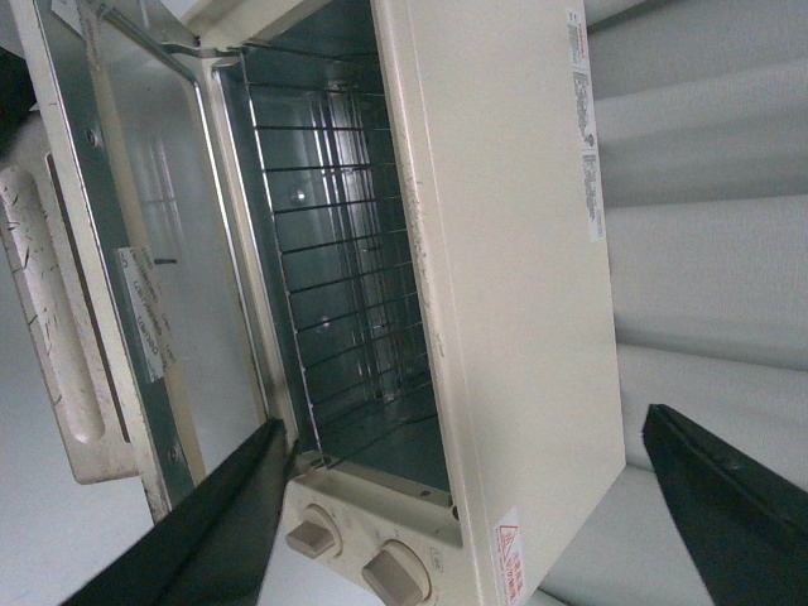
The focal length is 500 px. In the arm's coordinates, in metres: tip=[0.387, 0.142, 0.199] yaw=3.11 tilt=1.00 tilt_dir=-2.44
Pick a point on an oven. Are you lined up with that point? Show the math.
Oven: pixel (505, 253)
Going straight down, the gripper lands at: (155, 381)
Gap right in the picture ≈ 0.144 m
Gap up in the picture ≈ 0.063 m
Picture right, in the arm's axes = (cos(yaw), sin(yaw)) = (cos(3.11), sin(3.11)) = (-1.000, 0.032)
Picture up, in the arm's axes = (-sin(yaw), cos(yaw)) = (-0.032, -1.000)
Move = gap right × picture right + gap up × picture up = 0.144 × (-1.000, 0.032) + 0.063 × (-0.032, -1.000) = (-0.146, -0.058) m
New position = tip + move = (0.387, 0.142) + (-0.146, -0.058) = (0.241, 0.084) m
Length of the move = √((-0.146)² + (-0.058)²) = 0.157 m
Lined up (within 0.02 m)? 0.157 ≥ 0.02, so no
